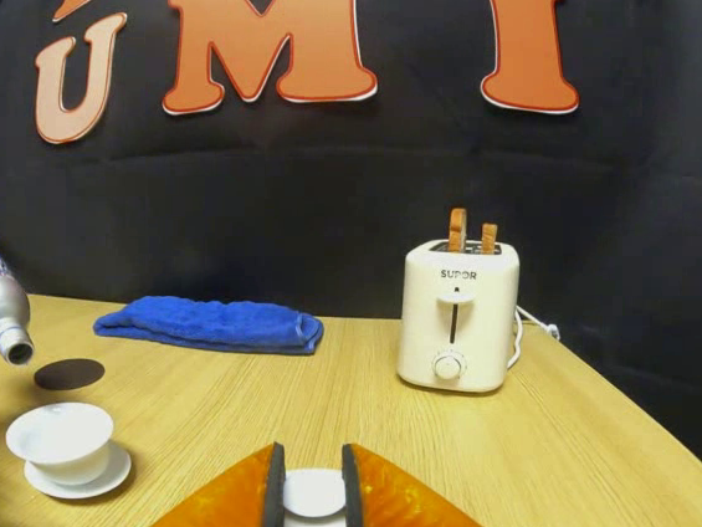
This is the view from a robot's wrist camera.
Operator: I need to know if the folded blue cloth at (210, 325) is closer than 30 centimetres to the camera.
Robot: no
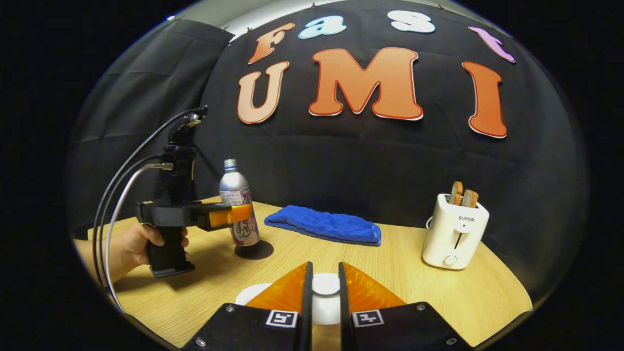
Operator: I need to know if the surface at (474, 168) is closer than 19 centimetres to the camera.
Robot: no
